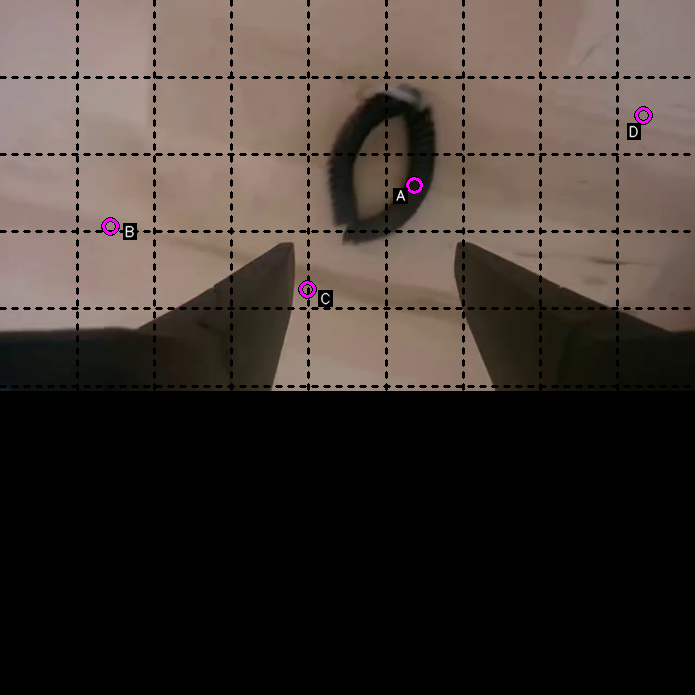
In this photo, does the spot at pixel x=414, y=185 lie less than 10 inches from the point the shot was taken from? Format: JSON {"estimate": true}
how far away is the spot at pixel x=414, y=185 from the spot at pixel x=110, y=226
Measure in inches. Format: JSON {"estimate_in": 6.0}
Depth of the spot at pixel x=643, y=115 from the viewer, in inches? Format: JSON {"estimate_in": 5.4}
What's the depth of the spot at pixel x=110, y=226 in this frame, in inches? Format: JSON {"estimate_in": 6.9}
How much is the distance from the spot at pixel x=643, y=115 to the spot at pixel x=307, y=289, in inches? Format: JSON {"estimate_in": 6.4}
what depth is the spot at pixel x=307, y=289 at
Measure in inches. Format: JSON {"estimate_in": 6.9}
